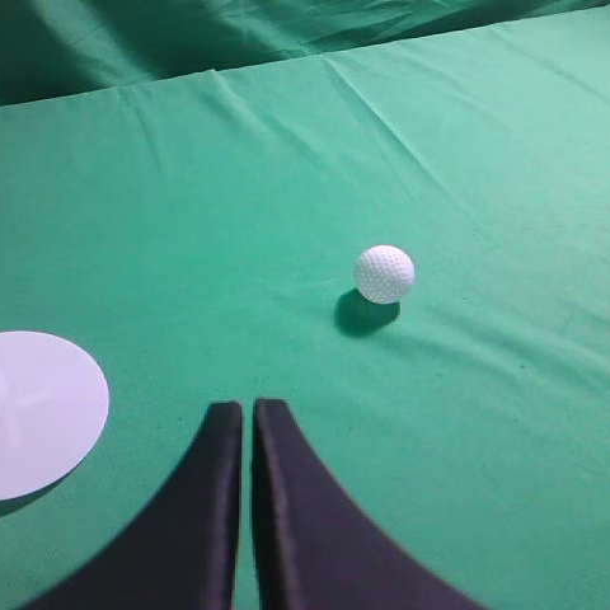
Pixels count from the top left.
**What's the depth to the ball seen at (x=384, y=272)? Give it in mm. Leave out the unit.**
409

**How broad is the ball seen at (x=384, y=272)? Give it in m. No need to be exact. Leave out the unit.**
0.04

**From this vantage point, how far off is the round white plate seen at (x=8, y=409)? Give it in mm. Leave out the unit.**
373

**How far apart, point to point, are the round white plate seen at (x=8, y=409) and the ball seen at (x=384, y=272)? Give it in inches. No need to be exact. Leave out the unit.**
10

